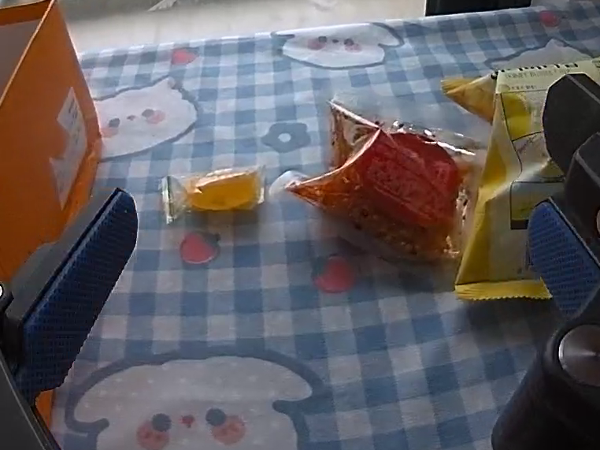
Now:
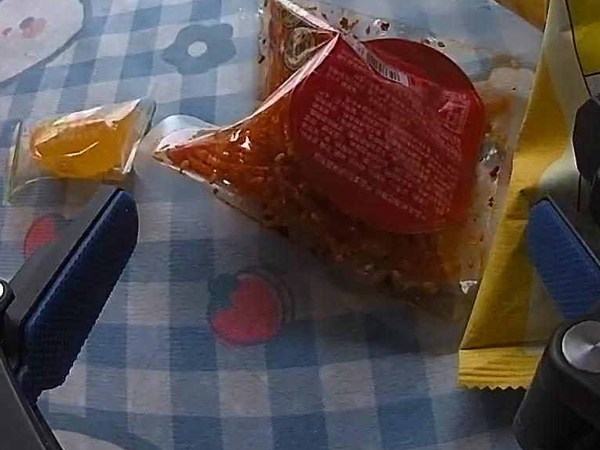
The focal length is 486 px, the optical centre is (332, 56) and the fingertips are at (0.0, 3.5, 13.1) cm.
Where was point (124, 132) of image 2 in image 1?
[254, 181]
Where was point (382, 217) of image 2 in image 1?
[409, 218]
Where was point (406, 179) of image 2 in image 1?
[420, 200]
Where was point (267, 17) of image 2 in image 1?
[333, 119]
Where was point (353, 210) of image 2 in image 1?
[395, 215]
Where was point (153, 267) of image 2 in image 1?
[275, 256]
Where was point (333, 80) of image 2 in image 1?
[380, 151]
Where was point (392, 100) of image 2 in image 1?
[411, 163]
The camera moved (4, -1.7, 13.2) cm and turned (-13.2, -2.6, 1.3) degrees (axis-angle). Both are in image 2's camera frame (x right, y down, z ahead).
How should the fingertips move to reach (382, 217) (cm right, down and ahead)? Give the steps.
Same point in image 1: (409, 218)
Lens distortion: too large to triangulate
Depth by eye ≈ 12.7 cm
Right of the camera ≈ 1.3 cm
Down from the camera ≈ 4.4 cm
Offset = (right, down, depth) - fingertips = (1.3, 4.4, 12.7) - (0.0, 3.5, 13.1) = (1.3, 0.9, -0.4) cm
Between the fingers? yes
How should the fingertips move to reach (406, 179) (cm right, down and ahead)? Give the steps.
Same point in image 1: (420, 200)
Lens distortion: too large to triangulate
Depth by eye ≈ 13.5 cm
Right of the camera = (x - centre x) * depth / focal length = (406 - 332) * 13.5 / 486 = 2.1 cm
Down from the camera = (y - centre y) * depth / focal length = (179 - 56) * 13.5 / 486 = 3.4 cm
Offset = (right, down, depth) - fingertips = (2.1, 3.4, 13.5) - (0.0, 3.5, 13.1) = (2.1, -0.1, 0.4) cm
Between the fingers? maybe
